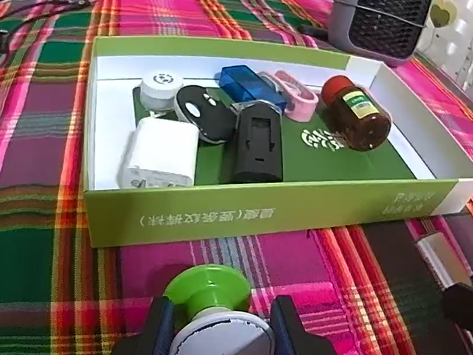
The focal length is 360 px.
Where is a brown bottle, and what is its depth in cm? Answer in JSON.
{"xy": [365, 127], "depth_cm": 22.2}
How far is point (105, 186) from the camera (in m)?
0.175
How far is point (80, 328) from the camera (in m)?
0.129
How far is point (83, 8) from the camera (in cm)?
33.6
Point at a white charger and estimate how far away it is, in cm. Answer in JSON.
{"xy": [162, 148], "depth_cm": 17.0}
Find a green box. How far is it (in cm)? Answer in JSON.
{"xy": [123, 217], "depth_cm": 14.0}
